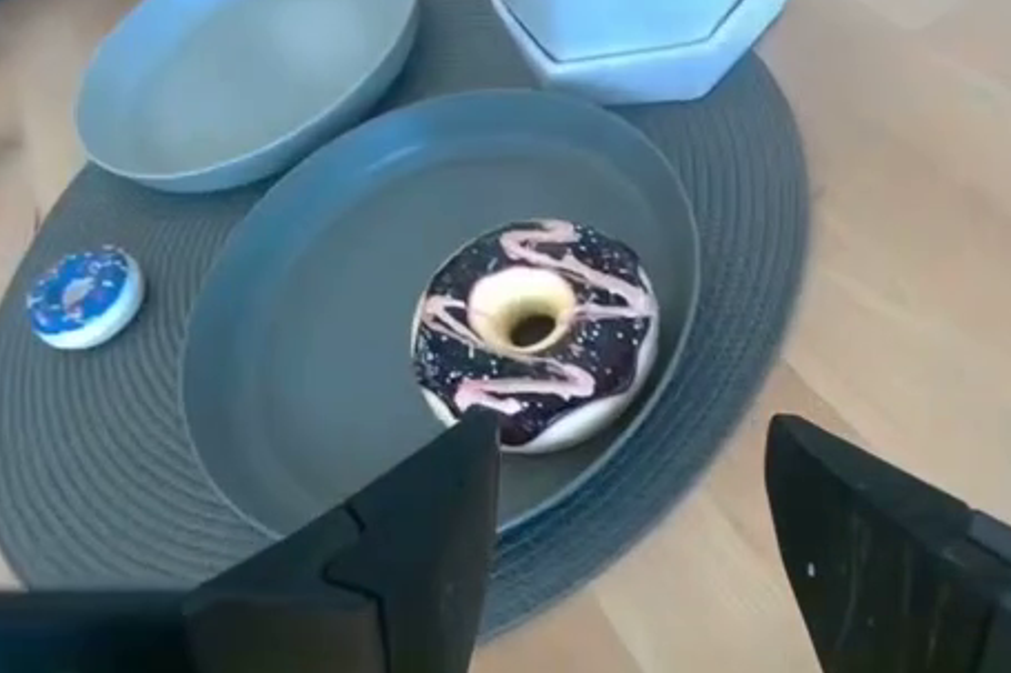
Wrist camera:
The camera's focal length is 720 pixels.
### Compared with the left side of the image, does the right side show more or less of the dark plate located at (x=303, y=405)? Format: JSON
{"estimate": "less"}

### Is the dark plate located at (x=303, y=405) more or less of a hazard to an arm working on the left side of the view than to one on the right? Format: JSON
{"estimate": "more"}

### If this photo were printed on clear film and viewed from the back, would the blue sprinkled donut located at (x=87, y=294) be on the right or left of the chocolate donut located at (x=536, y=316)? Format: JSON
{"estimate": "right"}

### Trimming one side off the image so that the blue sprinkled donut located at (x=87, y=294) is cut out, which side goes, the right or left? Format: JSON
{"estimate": "left"}

